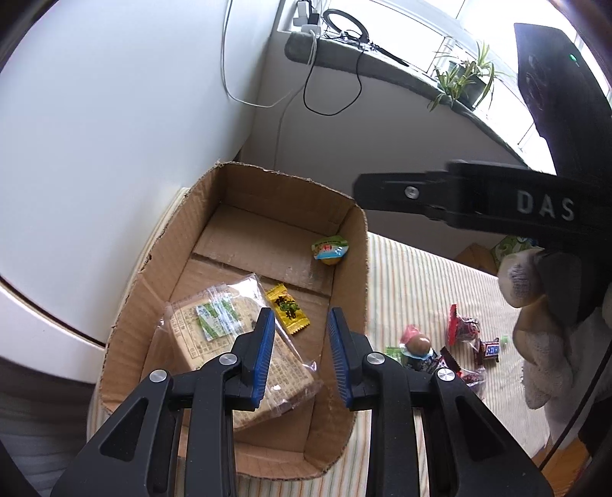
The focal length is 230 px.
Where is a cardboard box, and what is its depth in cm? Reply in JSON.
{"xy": [245, 220], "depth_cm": 26.6}
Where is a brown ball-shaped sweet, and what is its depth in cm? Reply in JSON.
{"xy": [419, 344], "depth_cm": 21.9}
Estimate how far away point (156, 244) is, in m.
0.16
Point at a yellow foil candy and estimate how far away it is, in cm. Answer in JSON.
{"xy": [287, 309], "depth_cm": 21.4}
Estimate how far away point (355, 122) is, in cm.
52.6
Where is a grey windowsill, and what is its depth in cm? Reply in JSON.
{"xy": [336, 56], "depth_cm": 39.3}
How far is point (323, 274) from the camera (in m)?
0.25
